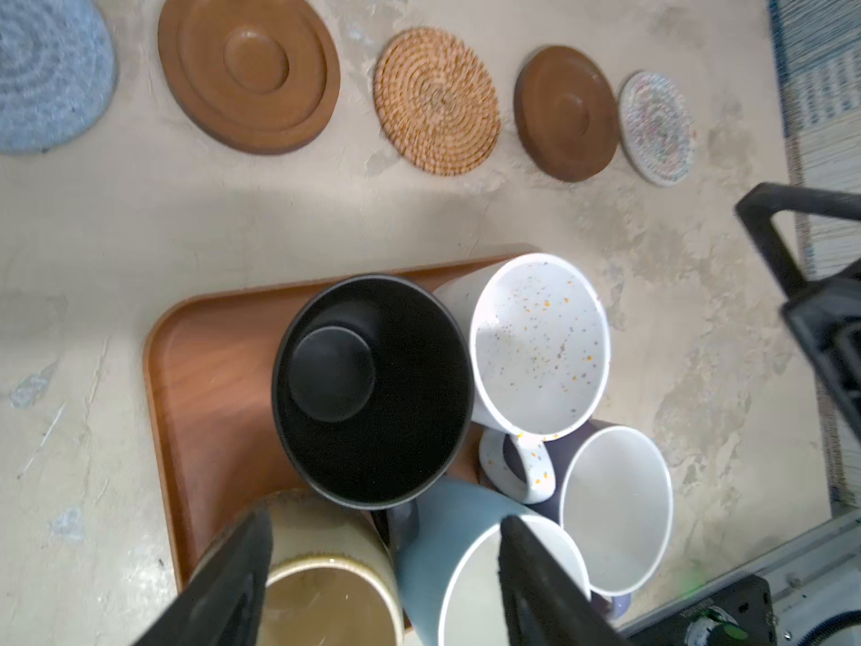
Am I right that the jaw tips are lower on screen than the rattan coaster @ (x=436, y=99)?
Yes.
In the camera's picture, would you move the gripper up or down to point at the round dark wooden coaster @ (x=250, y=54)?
Up.
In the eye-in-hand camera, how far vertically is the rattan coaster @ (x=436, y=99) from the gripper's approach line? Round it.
10 cm up.
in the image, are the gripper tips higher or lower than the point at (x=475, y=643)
Higher.
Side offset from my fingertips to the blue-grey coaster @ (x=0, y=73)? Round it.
20 cm to the left.
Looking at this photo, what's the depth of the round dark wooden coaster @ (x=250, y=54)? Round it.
Approximately 24 cm.
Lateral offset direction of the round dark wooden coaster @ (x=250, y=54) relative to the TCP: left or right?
Left.
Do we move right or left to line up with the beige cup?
Left.
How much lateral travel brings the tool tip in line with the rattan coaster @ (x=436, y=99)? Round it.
4 cm to the right.
